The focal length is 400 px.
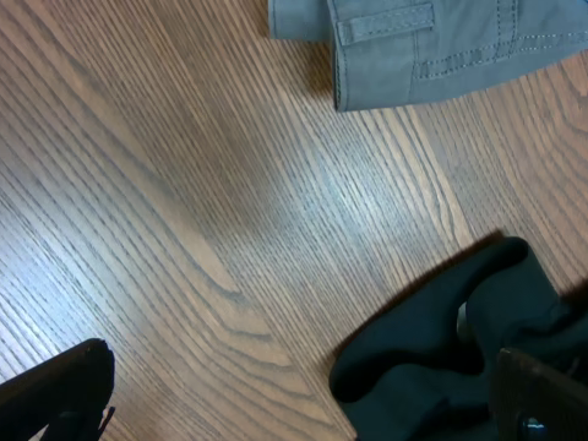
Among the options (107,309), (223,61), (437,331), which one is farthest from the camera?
(437,331)

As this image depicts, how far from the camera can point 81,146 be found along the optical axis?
236 mm

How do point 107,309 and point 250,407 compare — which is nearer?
point 107,309

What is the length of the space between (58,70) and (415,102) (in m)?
0.200

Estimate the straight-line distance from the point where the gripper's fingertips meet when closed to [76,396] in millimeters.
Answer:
48

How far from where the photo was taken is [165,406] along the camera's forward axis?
28.0 centimetres

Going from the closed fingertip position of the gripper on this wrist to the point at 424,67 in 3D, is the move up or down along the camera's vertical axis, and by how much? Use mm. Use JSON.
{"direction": "up", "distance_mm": 109}

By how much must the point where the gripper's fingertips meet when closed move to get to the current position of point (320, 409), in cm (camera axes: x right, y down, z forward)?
(1.8, 10.9, 20.4)

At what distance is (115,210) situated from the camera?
0.809ft

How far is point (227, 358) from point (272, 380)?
0.038 m

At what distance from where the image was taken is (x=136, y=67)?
23.1cm

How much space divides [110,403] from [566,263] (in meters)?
0.352

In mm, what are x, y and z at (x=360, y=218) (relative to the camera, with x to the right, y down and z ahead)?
(46, -1, 271)

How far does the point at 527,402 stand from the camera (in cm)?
7.9

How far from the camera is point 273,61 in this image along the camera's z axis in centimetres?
24.1

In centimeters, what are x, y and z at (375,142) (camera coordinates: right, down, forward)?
(5.4, -5.1, 26.1)

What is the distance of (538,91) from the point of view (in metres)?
0.269

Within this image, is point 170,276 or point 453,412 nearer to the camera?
point 170,276

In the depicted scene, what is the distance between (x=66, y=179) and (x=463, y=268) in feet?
0.877

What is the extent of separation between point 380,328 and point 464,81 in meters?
0.171

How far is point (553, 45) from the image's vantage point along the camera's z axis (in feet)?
0.665

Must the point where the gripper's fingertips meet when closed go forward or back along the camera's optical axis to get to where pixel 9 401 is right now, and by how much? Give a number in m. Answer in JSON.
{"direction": "back", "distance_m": 0.030}

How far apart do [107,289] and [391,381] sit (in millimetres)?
200

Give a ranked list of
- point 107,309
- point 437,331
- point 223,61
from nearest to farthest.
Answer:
point 223,61
point 107,309
point 437,331

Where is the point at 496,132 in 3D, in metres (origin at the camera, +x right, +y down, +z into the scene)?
(0.141, -0.061, 0.271)

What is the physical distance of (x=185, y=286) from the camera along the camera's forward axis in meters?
0.264

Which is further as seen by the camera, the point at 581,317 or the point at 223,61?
the point at 581,317
